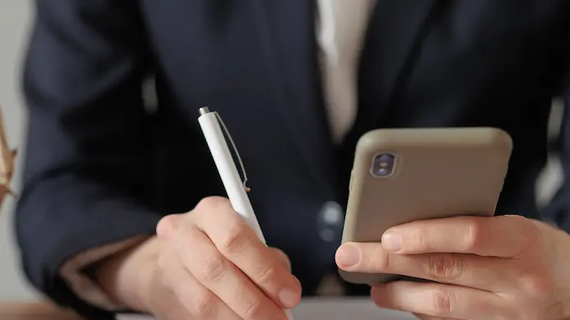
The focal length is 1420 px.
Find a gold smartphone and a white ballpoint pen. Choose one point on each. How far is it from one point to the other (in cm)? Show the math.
Gold smartphone: pixel (422, 181), depth ≈ 68.5 cm
White ballpoint pen: pixel (233, 182), depth ≈ 71.1 cm
Offset across the image ≈ 9.1 cm
Depth offset = 71.1 − 68.5 = 2.6 cm
Straight-line distance = √(offset across the image² + depth offset²) = √(9.1² + 2.6²) = 9.5 cm
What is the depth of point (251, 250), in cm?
70.2
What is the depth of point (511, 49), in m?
0.945
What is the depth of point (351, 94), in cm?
94.7
